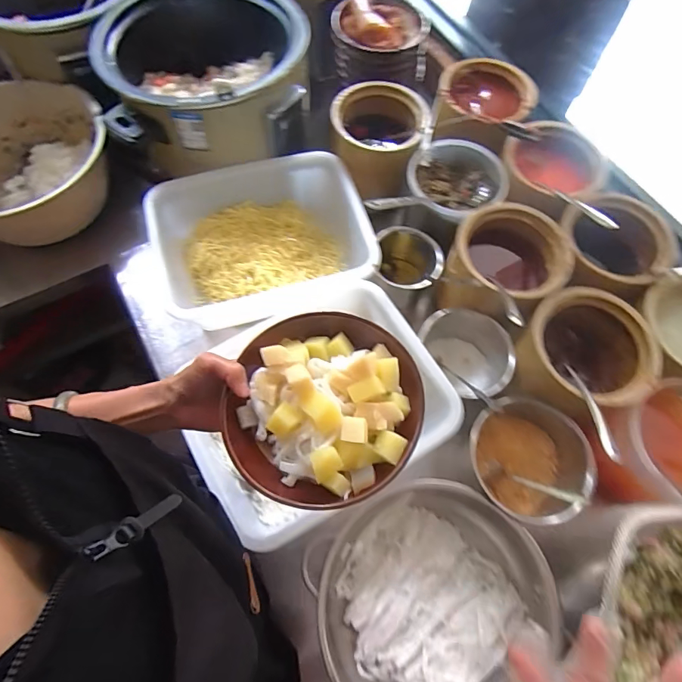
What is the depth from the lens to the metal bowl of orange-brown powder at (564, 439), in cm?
59.0
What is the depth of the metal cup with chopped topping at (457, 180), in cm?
70.3
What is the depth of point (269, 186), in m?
0.660
